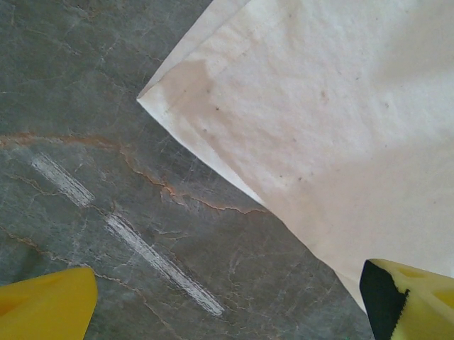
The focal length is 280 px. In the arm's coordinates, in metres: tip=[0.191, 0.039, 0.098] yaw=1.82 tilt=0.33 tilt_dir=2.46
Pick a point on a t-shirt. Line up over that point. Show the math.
T-shirt: pixel (319, 120)
Going straight down, the gripper lands at: (190, 191)
Offset right in the image ≈ 0.088 m
Offset up in the image ≈ 0.042 m
Image right, in the arm's axes = (cos(yaw), sin(yaw)) = (cos(1.82), sin(1.82)) = (-0.247, 0.969)
Image up, in the arm's axes = (-sin(yaw), cos(yaw)) = (-0.969, -0.247)
Move = offset right × image right + offset up × image up = 0.088 × (-0.247, 0.969) + 0.042 × (-0.969, -0.247) = (-0.062, 0.075) m
New position = tip + move = (0.191, 0.039) + (-0.062, 0.075) = (0.129, 0.114) m
Length of the move = √((-0.062)² + 0.075²) = 0.097 m
Lined up before the move (within 0.02 m)? 0.097 ≥ 0.02, so no
